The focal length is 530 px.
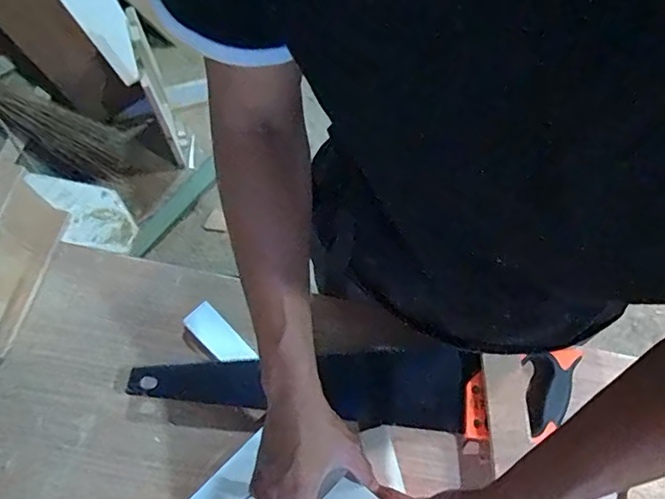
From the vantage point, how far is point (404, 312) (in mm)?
537

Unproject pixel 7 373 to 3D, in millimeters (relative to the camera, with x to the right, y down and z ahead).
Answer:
(-377, 147, 648)

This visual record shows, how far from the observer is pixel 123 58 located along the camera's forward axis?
5.338 ft

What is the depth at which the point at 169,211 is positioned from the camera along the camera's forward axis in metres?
1.56

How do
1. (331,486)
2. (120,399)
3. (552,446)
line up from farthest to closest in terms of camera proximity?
(120,399), (331,486), (552,446)

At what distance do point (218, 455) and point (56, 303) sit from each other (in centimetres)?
27.8

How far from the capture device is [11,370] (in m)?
0.65

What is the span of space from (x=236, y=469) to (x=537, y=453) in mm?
323

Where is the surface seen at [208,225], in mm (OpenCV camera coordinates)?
(-343, -66, 1530)

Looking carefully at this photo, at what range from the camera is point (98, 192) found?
29.55 inches

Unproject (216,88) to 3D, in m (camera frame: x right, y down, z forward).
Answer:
(-0.085, -0.119, 0.404)

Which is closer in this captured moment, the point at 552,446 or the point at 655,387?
the point at 655,387

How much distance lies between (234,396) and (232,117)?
35.6 centimetres

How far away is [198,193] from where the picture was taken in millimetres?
1593

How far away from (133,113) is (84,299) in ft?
3.60

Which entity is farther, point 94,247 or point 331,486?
point 94,247

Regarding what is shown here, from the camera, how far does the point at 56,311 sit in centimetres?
68.0

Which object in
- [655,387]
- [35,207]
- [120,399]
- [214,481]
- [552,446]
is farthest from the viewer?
[35,207]

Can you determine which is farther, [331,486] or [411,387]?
[411,387]

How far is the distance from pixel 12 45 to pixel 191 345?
4.326 ft

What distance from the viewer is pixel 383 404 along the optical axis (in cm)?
62.2

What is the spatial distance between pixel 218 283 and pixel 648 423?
0.50 meters

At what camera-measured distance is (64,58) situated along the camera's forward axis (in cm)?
153.8
